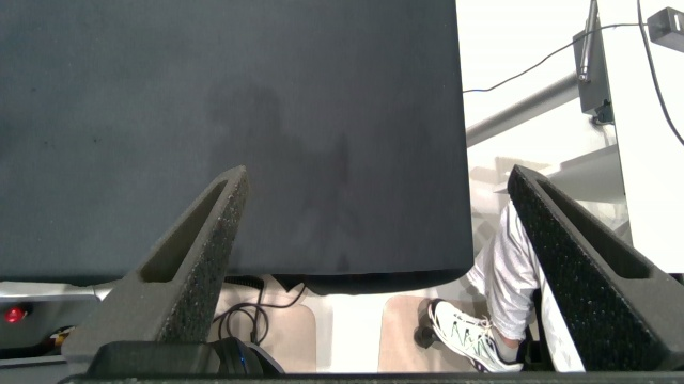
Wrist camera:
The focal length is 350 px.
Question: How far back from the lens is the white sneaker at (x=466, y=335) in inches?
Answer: around 36.6 inches

